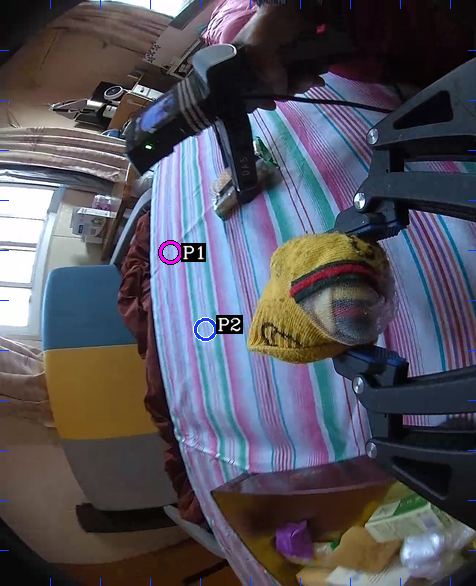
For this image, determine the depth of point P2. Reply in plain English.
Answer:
It's roughly 29.3 centimetres from the lens.
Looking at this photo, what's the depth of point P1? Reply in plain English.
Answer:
Maybe 39.3 centimetres.
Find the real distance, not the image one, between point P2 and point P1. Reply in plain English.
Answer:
Approximately 18.5 centimetres.
